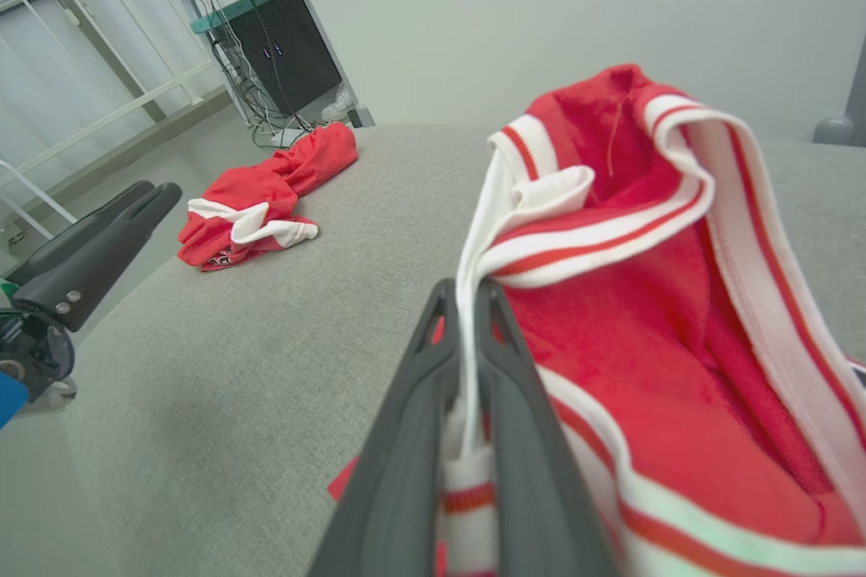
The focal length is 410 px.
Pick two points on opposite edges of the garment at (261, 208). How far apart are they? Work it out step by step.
True span ≈ 17.3 cm
Edge pixels: (182, 244), (336, 174)
Span in the image = sqrt((336 - 182)^2 + (244 - 174)^2) = 169 px
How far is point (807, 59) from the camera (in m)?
0.475
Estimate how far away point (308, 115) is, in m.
1.916
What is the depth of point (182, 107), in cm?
250.4
